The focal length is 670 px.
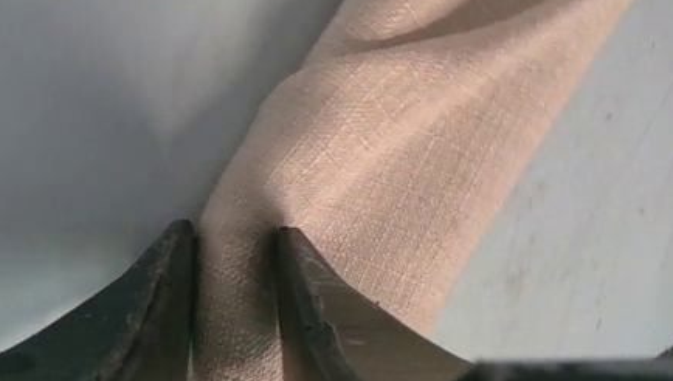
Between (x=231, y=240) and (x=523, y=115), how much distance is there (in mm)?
90

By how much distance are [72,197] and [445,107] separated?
91mm

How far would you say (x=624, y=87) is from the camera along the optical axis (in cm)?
27.1

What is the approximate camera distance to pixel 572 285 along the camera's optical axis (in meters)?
0.306

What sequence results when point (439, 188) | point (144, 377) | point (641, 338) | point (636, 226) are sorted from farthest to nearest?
point (641, 338)
point (636, 226)
point (439, 188)
point (144, 377)

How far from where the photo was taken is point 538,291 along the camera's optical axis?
0.286 metres

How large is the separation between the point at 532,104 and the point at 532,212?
0.078 metres

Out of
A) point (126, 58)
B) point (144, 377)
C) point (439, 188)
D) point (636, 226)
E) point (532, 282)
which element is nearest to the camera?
point (144, 377)

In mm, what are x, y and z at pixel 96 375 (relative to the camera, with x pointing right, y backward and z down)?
(-24, -65, 19)

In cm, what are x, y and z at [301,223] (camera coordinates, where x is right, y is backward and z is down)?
(-0.8, -15.2, 0.7)

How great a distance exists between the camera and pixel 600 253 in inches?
12.34

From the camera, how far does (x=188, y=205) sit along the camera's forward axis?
148 millimetres

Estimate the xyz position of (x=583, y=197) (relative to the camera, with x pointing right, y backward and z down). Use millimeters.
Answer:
(97, -282, 2)

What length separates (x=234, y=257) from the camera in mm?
144

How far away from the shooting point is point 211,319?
145 millimetres

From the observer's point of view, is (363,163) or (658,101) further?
(658,101)

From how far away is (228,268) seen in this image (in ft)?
0.474

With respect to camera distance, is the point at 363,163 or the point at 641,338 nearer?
the point at 363,163

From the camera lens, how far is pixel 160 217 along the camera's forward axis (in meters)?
0.144

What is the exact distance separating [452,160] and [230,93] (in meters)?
0.064

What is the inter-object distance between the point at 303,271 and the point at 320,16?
0.068 m

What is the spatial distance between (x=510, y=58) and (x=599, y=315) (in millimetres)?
206

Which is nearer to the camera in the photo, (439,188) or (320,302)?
(320,302)
